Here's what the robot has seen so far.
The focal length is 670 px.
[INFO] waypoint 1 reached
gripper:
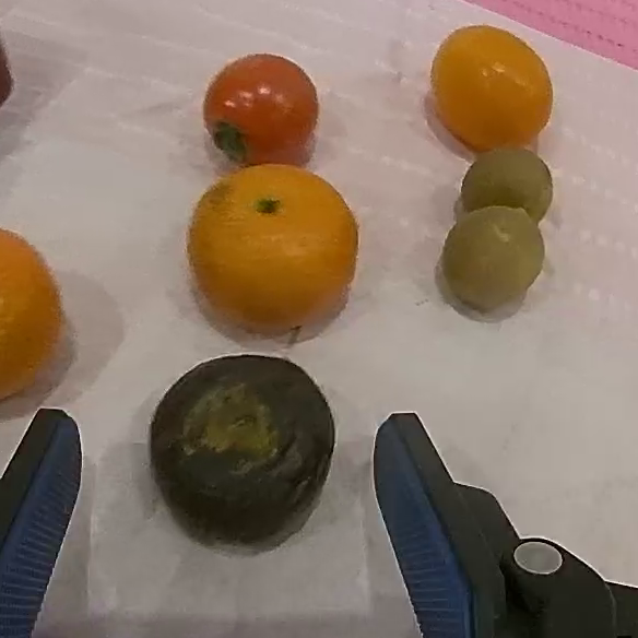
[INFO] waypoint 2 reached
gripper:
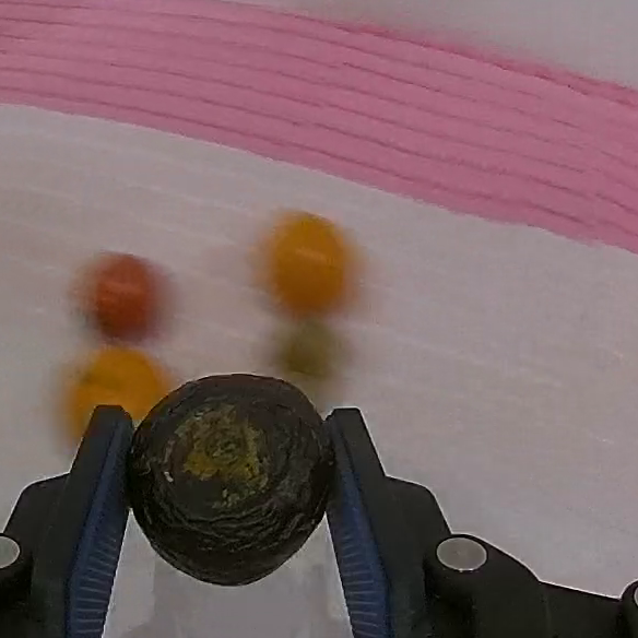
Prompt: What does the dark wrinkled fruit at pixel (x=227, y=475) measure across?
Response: About 1.4 inches

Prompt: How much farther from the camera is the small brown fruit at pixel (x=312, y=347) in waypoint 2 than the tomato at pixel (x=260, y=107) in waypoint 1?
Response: 1.8 inches

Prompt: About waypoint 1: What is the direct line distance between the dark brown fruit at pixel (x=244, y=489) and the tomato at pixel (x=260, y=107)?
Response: About 3.8 inches

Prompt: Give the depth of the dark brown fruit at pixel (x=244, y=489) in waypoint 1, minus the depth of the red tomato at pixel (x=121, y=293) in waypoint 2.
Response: -4.7 inches

